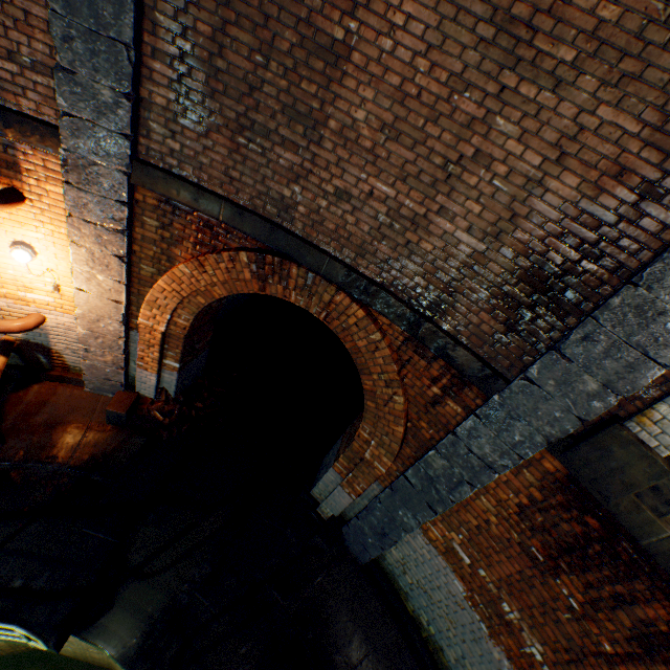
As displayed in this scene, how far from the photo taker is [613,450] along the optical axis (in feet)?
9.70

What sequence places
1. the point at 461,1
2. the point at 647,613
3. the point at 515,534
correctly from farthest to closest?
the point at 515,534 > the point at 647,613 > the point at 461,1

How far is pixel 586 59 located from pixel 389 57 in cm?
150

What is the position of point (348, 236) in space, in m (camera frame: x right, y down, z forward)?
(0.15, -1.14, 3.86)

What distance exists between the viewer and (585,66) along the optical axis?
2.48 m

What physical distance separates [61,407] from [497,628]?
7.59m

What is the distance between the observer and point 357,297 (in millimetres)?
4078

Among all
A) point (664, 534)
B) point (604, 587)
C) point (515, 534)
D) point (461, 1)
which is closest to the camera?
point (461, 1)

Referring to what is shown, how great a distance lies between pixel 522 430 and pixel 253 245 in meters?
3.76

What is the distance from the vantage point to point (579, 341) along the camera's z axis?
9.70 ft

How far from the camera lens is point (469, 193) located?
10.4ft

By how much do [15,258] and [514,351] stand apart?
6234mm

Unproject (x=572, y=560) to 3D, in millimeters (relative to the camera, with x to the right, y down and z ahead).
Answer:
(2531, 2408, 3576)

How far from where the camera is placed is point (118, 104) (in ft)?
10.9

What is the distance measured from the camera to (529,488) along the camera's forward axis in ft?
12.4

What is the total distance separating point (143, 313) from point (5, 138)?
7.84 feet

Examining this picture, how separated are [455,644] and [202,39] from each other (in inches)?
316

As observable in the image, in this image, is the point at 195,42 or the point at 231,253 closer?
the point at 195,42

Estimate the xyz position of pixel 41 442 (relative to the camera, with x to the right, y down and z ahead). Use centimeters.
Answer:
(-493, 180, 562)

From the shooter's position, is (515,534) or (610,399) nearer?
(610,399)

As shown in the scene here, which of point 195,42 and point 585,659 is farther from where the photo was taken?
point 585,659

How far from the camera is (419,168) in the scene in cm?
326

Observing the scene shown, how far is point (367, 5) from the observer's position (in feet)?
9.13
